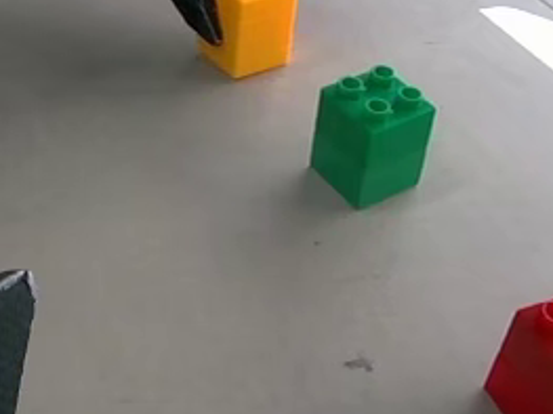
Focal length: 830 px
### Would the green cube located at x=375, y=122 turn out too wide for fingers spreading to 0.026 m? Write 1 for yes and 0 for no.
1

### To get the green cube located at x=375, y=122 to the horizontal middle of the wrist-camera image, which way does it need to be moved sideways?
left

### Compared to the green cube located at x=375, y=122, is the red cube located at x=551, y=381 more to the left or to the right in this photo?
right

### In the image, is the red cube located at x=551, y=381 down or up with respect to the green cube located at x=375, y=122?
down

